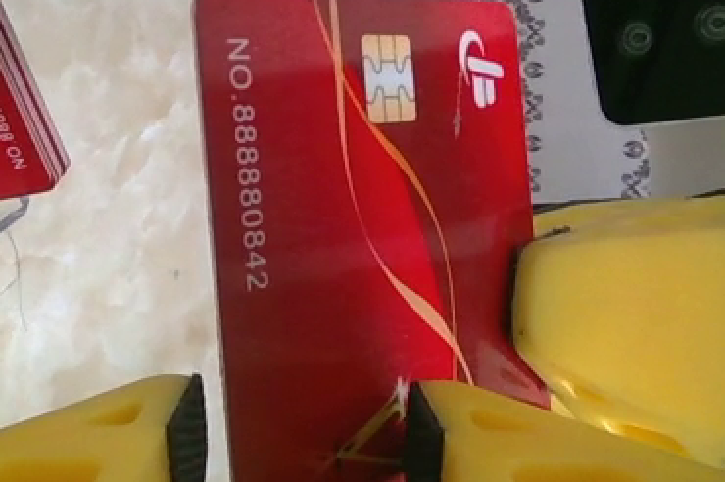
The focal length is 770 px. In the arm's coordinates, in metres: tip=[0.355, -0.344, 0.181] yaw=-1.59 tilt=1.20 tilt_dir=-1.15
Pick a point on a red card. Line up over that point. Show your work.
Red card: pixel (367, 151)
Going straight down, the gripper lands at: (307, 415)
Gap right in the image ≈ 0.002 m
Gap up in the image ≈ 0.033 m
Image right, in the arm's axes = (cos(yaw), sin(yaw)) = (cos(-1.59), sin(-1.59)) = (-0.019, -1.000)
Image up, in the arm's axes = (-sin(yaw), cos(yaw)) = (1.000, -0.019)
Move = gap right × image right + gap up × image up = 0.002 × (-0.019, -1.000) + 0.033 × (1.000, -0.019) = (0.033, -0.003) m
Goal = tip + move = (0.355, -0.344) + (0.033, -0.003) = (0.388, -0.347) m
Distance to move = √(0.033² + (-0.003)²) = 0.033 m
Lined up already (within 0.02 m)? 0.033 ≥ 0.02, so no
